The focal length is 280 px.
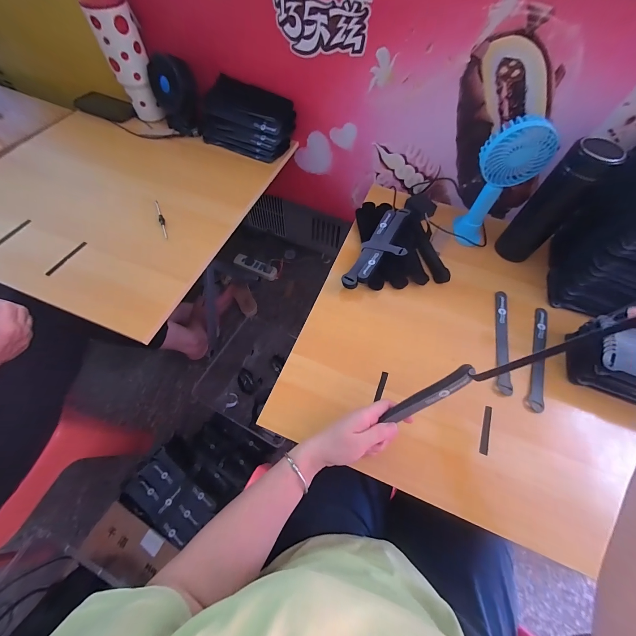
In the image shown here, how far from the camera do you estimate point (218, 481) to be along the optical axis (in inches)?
26.02

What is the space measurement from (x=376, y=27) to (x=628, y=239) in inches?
21.79

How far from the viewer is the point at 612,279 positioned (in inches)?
17.60

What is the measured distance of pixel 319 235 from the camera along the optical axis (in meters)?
1.04

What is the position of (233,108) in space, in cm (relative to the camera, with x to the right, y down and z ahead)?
(-19.8, -49.2, 65.1)

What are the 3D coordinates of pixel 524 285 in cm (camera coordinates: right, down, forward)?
(40.0, -6.3, 53.6)

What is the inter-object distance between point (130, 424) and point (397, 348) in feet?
2.81

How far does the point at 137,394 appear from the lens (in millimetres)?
994

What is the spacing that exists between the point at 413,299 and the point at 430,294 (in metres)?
0.04

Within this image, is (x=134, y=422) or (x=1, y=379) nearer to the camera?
(x=1, y=379)

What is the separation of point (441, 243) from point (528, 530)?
49.8 cm

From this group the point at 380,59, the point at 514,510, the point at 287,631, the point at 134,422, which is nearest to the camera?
the point at 287,631

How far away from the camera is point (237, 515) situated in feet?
1.06

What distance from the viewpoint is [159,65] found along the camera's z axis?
0.67m

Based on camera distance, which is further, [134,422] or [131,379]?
[131,379]

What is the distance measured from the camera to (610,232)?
1.439 feet

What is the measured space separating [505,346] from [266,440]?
26.58 inches

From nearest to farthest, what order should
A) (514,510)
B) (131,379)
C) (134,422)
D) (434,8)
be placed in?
(514,510), (434,8), (134,422), (131,379)

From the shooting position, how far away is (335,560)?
1.076 feet

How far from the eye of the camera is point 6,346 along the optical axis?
419mm

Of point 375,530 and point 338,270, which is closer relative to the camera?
point 375,530

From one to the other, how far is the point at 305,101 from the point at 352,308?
52.1 cm

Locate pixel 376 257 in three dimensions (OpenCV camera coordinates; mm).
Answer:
(109, -112, 515)
